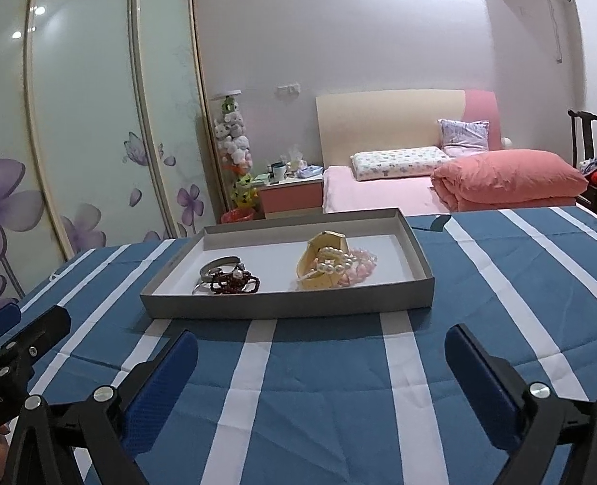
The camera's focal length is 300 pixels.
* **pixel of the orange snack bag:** Not in frame
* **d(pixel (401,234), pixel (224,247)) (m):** 0.28
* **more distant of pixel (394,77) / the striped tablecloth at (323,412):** pixel (394,77)
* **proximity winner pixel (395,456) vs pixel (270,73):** pixel (395,456)
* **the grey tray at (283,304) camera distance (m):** 0.29
